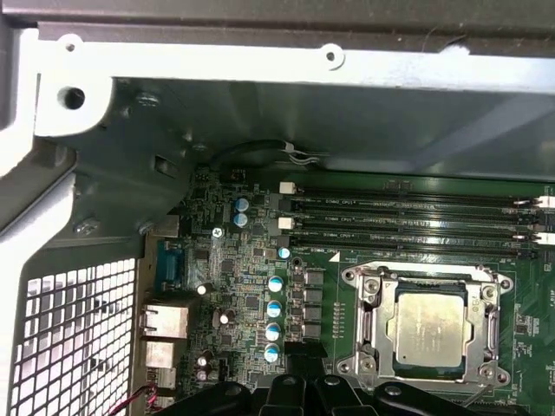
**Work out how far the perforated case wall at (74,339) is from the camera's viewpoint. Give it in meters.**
Seen from the camera, the perforated case wall at (74,339) lies at a depth of 0.13 meters.

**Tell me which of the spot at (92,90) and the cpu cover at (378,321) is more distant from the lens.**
Ranking the spot at (92,90) and the cpu cover at (378,321) by depth, the farther comes out as the cpu cover at (378,321).

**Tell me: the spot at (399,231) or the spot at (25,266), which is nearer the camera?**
Between the spot at (399,231) and the spot at (25,266), the one more in the foreground is the spot at (25,266).

